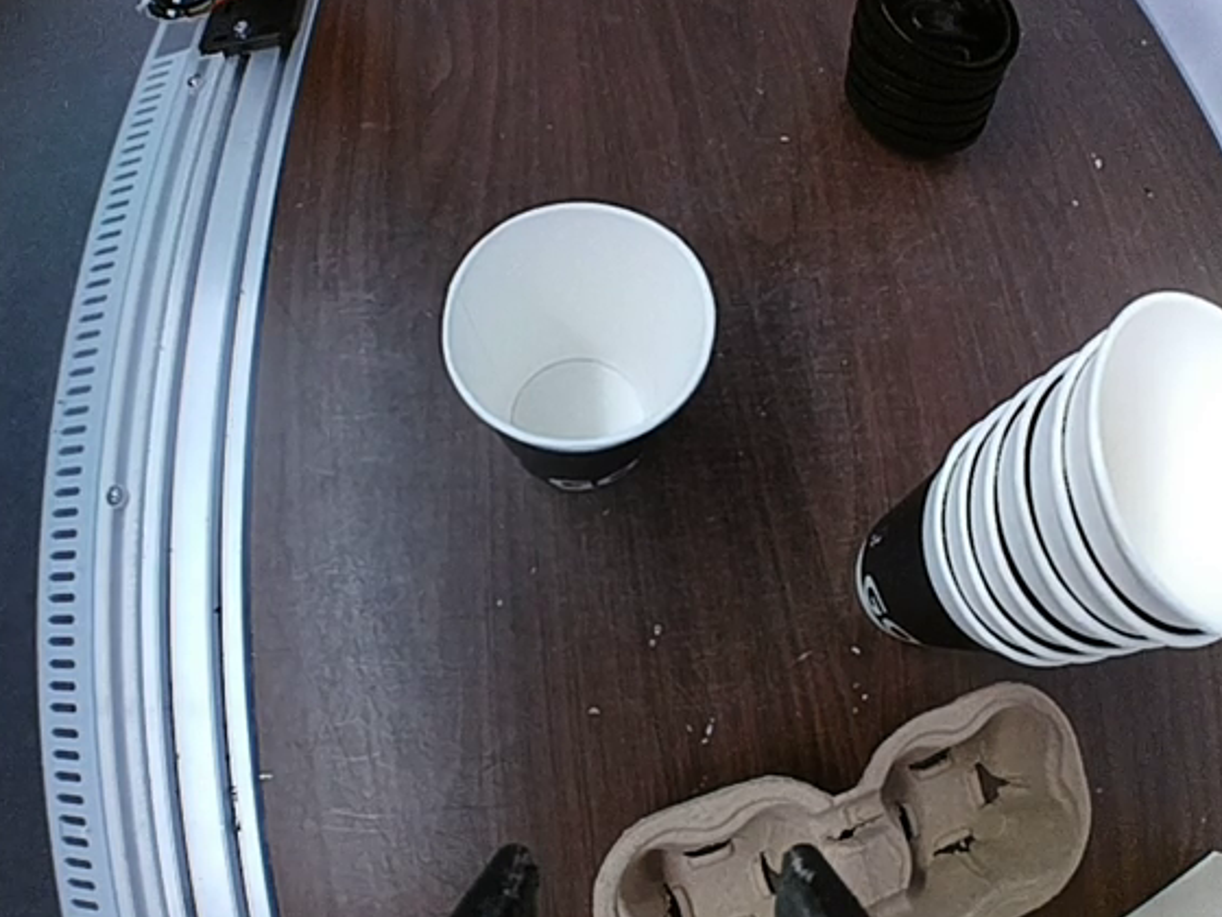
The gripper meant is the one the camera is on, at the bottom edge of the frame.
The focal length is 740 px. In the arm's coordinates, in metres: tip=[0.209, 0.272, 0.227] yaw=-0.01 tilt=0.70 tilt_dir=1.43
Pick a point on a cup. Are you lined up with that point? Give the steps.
Cup: at (579, 324)
Spot straight below the gripper: (604, 760)
Error right in the image: about -0.012 m
Error up in the image: about 0.180 m
Image right, in the arm's axes = (cos(yaw), sin(yaw)) = (cos(-0.01), sin(-0.01)) = (1.000, -0.010)
Image up, in the arm's axes = (-sin(yaw), cos(yaw)) = (0.010, 1.000)
Move = error right * image right + error up * image up = -0.012 * (1.000, -0.010) + 0.180 * (0.010, 1.000) = (-0.010, 0.180) m
Goal = tip + move = (0.209, 0.272) + (-0.010, 0.180) = (0.199, 0.452) m
Length of the move = sqrt((-0.010)^2 + 0.180^2) = 0.180 m
Lined up (within 0.02 m)? 0.180 >= 0.02, so no
